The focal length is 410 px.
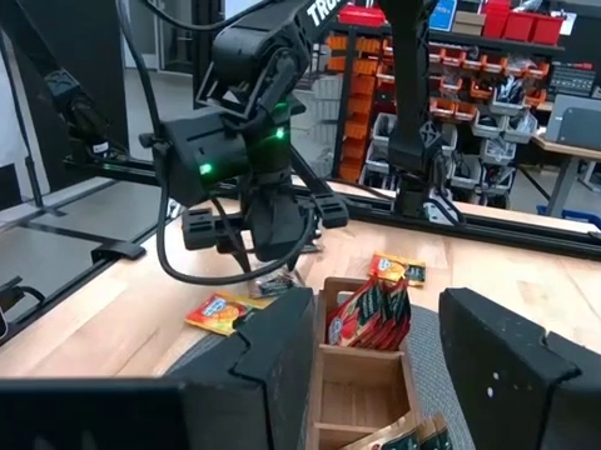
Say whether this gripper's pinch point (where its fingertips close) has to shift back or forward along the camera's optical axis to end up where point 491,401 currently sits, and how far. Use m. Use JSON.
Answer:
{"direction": "back", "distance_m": 0.034}

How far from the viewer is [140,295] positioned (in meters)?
0.46

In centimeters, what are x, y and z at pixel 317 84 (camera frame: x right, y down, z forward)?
(12.2, -96.1, 275.9)

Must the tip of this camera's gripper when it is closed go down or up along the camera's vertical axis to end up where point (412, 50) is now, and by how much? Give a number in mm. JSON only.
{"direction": "up", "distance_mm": 251}

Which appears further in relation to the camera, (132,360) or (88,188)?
(88,188)

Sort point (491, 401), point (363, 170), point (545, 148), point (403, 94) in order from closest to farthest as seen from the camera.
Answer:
point (491, 401) → point (403, 94) → point (545, 148) → point (363, 170)

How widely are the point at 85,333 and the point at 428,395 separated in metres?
0.33

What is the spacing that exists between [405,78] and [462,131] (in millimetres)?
1754

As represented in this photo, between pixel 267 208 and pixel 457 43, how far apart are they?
1.85 meters

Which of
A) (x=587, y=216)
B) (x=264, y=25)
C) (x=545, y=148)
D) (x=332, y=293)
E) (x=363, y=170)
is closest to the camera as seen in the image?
(x=264, y=25)

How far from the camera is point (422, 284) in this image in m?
0.52

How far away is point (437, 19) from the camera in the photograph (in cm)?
183.0

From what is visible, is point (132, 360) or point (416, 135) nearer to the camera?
point (132, 360)

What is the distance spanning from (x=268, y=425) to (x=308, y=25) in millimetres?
385

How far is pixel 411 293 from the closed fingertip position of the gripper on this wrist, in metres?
0.41

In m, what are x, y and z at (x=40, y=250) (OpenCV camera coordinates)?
(-1.321, 0.132, 2.183)

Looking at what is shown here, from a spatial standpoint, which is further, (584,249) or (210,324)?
(584,249)

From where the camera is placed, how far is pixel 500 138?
193.9cm

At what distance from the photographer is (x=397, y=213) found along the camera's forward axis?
683 mm

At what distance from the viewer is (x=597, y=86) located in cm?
336.9

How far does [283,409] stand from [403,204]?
62.9cm

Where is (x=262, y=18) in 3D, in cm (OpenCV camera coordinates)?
(-3.4, -18.9, 37.2)

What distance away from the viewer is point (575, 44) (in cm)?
327.9

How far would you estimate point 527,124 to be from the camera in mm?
1916

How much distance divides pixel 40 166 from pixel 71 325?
262.2cm

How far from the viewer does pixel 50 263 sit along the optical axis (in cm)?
207.8

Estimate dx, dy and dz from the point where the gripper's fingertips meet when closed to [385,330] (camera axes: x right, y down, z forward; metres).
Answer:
(0.050, 0.068, 0.220)
